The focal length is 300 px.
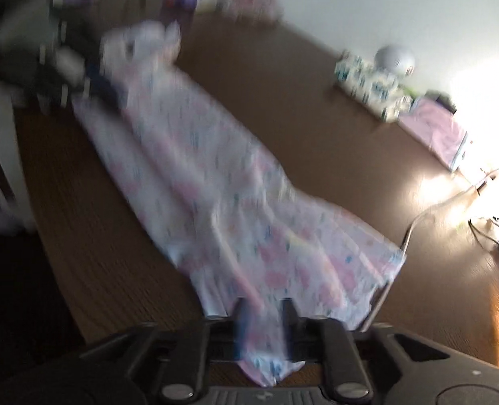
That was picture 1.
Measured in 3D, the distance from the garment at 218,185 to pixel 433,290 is 0.273 m.
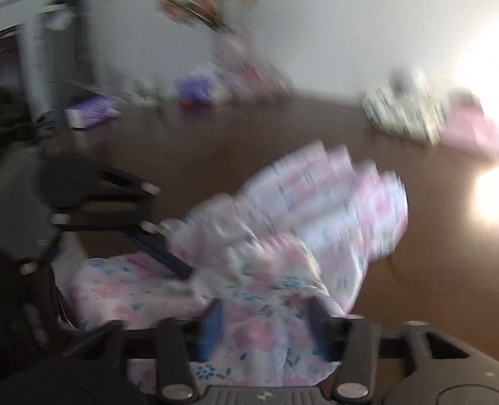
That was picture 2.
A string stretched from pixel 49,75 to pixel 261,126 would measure 3.156 m.
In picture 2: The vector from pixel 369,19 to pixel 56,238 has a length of 0.917 m.
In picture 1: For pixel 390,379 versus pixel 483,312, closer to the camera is pixel 390,379.
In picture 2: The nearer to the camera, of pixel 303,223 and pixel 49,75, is pixel 303,223.
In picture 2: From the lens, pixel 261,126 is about 0.625 m away.
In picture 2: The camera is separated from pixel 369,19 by 0.715 m.
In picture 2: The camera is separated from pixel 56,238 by 0.170 m.
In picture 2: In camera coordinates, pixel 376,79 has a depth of 0.791 m.
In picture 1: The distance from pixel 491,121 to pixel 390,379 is 0.771 m.
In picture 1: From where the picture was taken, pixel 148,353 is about 0.071 m away.
